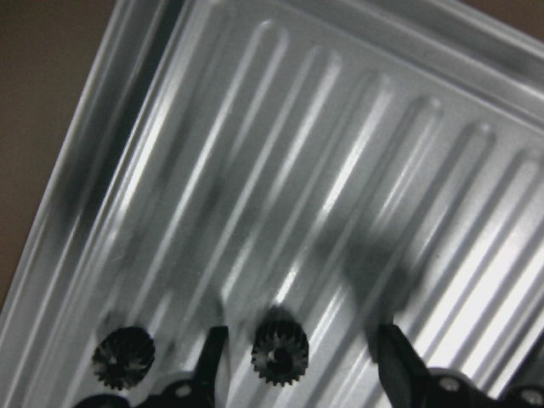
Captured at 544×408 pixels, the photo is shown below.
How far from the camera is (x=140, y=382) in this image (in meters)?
0.165

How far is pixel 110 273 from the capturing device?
159 mm

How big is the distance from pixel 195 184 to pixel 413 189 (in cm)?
8.1

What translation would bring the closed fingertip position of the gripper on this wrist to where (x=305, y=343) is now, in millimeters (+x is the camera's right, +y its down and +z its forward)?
(0, -5, -10)

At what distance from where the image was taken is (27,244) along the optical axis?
163 mm

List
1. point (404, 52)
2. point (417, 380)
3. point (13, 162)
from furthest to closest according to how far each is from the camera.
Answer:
point (13, 162)
point (404, 52)
point (417, 380)

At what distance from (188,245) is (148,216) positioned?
0.019 meters

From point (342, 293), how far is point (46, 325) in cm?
12.4

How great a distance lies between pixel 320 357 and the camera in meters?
0.156

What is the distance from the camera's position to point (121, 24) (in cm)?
14.5

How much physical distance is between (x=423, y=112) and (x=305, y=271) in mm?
72

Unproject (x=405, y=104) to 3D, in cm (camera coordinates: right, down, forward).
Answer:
(4.7, -3.5, 13.9)

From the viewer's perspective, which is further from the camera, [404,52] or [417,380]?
[404,52]

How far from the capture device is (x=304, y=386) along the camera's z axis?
0.159m

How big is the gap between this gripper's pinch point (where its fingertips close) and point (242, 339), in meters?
0.025

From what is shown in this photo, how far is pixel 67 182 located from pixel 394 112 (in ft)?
0.418

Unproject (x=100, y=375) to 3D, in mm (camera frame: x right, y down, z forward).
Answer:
(-66, 65, 150)

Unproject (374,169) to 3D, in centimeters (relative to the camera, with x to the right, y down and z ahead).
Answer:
(3.7, -1.3, 14.4)

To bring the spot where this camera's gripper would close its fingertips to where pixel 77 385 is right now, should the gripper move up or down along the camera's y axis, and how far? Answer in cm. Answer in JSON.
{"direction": "down", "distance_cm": 2.0}

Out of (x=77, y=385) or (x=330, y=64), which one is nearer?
(x=330, y=64)

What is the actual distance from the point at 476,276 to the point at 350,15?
10.4 centimetres

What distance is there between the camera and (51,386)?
0.558 ft

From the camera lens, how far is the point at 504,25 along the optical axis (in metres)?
0.133

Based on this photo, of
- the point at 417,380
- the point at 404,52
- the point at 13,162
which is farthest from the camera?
the point at 13,162

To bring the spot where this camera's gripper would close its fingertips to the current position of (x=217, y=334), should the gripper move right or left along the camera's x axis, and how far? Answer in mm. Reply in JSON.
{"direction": "left", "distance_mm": 33}

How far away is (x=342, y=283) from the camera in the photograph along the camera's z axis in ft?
0.496

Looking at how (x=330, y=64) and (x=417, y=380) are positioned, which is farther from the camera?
(x=330, y=64)
